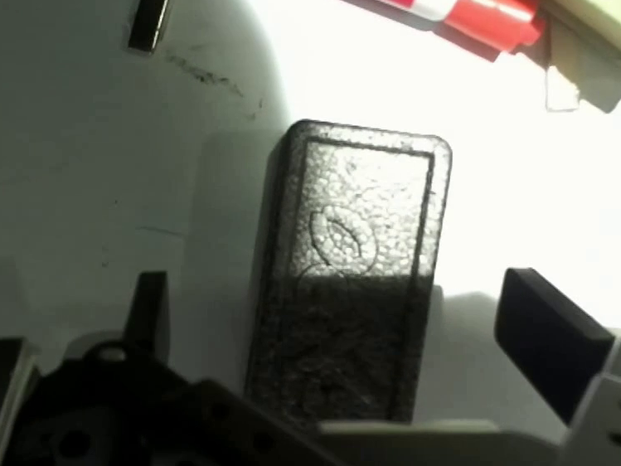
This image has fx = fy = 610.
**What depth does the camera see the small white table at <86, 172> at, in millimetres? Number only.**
214

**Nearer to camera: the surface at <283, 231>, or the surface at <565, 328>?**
surface at <565, 328>

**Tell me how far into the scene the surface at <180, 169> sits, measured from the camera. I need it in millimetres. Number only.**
213

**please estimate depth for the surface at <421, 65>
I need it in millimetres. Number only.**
208

